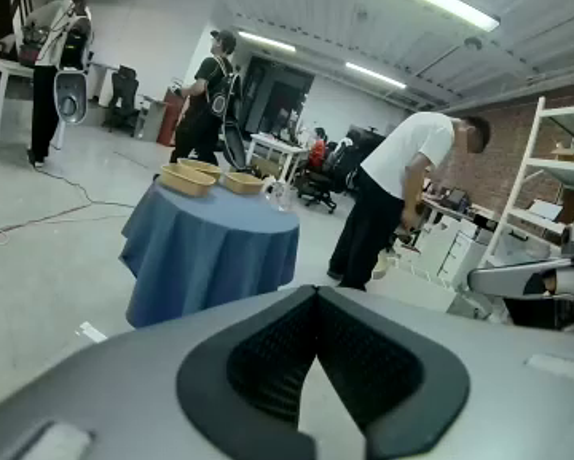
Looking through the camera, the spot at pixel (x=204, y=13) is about 9.9 feet away.
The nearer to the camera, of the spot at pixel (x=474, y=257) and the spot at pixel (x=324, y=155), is the spot at pixel (x=474, y=257).
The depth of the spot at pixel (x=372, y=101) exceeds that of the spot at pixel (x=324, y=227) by 4.5 feet.
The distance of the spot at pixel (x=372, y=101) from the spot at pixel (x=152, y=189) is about 16.1 feet.
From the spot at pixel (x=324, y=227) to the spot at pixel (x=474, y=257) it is 5.5 feet.
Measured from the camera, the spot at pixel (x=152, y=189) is 2.2 feet away.
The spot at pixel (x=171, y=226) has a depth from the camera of 2.0 feet.
